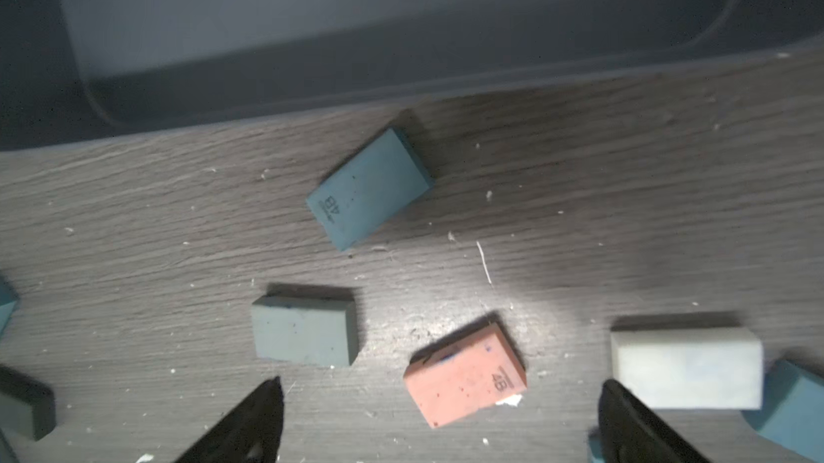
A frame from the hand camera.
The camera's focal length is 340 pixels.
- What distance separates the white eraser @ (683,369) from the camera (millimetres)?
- 117 mm.
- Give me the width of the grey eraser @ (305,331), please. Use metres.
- 0.027 m.
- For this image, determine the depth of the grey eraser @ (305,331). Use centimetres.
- 14.4 cm.
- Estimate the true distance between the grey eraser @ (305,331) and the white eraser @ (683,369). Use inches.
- 5.8 in.
